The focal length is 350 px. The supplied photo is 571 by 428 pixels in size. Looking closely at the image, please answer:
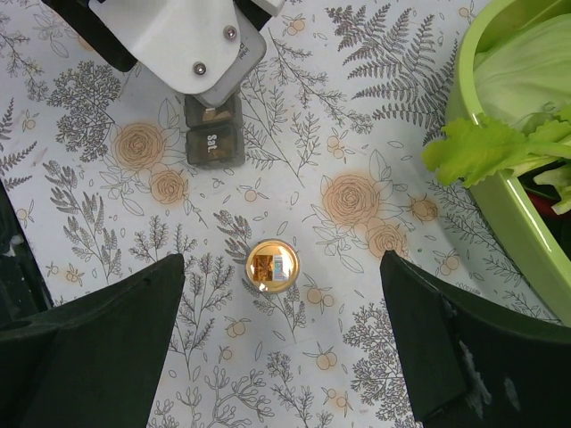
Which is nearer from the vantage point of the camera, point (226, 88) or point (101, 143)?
point (226, 88)

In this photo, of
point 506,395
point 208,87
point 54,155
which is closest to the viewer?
point 506,395

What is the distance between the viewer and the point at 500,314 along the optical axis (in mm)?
84

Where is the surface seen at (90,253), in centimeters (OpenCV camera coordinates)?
(-14.8, 2.7, 26.4)

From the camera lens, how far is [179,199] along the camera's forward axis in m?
0.269

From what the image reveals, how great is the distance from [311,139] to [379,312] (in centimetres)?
14.1

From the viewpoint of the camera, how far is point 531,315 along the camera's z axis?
256mm

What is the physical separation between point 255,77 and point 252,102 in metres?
0.022

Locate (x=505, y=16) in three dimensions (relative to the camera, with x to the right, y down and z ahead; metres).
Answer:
(0.134, -0.123, 0.212)

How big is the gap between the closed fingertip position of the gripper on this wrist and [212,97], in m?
0.085

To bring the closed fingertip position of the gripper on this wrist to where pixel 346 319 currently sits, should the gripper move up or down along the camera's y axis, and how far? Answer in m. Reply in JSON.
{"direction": "down", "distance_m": 0.055}

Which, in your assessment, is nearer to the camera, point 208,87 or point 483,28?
point 208,87

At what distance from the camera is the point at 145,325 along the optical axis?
10.9cm

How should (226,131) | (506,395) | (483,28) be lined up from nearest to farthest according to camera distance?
(506,395)
(483,28)
(226,131)

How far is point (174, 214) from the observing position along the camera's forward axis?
26.8cm

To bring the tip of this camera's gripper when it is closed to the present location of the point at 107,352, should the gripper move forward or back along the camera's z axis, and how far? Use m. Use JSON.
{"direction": "back", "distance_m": 0.063}

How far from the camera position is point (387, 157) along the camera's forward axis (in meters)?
0.274

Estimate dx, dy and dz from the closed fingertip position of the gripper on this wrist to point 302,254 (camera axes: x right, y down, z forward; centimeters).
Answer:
(1.3, 0.8, 11.4)

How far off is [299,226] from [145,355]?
17.0cm

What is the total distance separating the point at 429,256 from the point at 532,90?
125 millimetres

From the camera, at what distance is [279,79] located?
283 mm

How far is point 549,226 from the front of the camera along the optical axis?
21.7 cm

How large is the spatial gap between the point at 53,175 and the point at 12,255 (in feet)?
0.226

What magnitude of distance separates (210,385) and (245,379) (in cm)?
2.6

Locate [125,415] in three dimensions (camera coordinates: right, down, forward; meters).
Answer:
(-0.044, 0.054, 0.096)

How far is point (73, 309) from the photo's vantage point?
0.087m

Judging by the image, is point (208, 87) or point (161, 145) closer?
point (208, 87)
